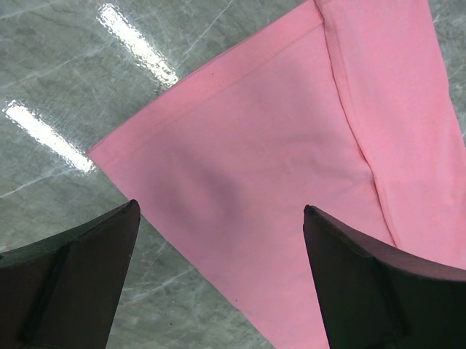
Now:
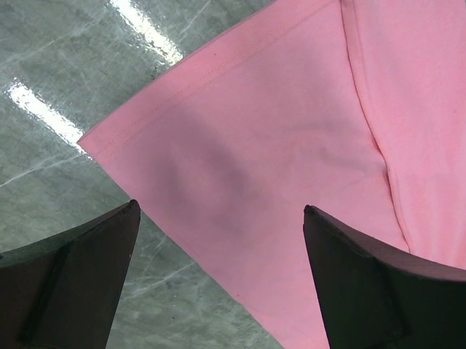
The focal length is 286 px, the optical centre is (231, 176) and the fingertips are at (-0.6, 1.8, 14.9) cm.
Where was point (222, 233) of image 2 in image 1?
[220, 239]
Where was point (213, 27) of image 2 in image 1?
[212, 49]
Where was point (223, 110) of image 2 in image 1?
[220, 124]
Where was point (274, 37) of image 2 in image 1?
[265, 58]
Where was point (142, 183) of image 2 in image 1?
[145, 191]
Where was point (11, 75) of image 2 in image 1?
[29, 90]
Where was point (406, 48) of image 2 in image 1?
[385, 67]
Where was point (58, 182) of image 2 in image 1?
[66, 189]
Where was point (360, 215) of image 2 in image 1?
[351, 221]
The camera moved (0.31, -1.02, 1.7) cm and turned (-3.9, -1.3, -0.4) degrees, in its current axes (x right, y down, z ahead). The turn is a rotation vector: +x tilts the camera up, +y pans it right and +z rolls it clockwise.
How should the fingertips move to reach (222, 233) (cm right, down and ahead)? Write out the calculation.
Match in image 1: (220, 239)
Lens distortion: small
Without the rotation = (220, 239) rotated by (3.9, 1.3, 0.4) degrees = (226, 219)
Disparity in y = 219 − 233 = -14 px
Pixels from centre = 219 − 176 = 43 px
Depth = (focal length × move down − pixels from centre × move ahead) / disparity = (286 × (-1.02) − 43 × 1.7) / (-14) = (-291.72 − 73.1) / (-14) = -364.82 / (-14) = 26.1 cm
Right of the camera = (x − centre x) × depth / focal length = (222 − 231) × 26.1 / 286 = -0.8 cm
Down from the camera = (y − centre y) × depth / focal length = (233 − 176) × 26.1 / 286 = 5.2 cm
From the fingertips = (right, down, depth) − fingertips = (-0.8, 5.2, 26.1) − (-0.6, 1.8, 14.9) = (-0.2, 3.4, 11.2) cm
Between the fingers? no
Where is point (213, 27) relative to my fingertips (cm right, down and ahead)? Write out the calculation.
Match in image 1: (212, 49)
Lens distortion: small
Without the rotation = (212, 49) rotated by (3.9, 1.3, 0.4) degrees = (219, 25)
Disparity in x = 219 − 213 = 6 px, too small to triangulate
Depth ≈ 20.2 cm
Right of the camera = (x − centre x) × depth / focal length = (213 − 231) × 20.2 / 286 = -1.3 cm
Down from the camera = (y − centre y) × depth / focal length = (27 − 176) × 20.2 / 286 = -10.5 cm
From the fingertips = (right, down, depth) − fingertips = (-1.3, -10.5, 20.2) − (-0.6, 1.8, 14.9) = (-0.7, -12.3, 5.3) cm
Between the fingers? no
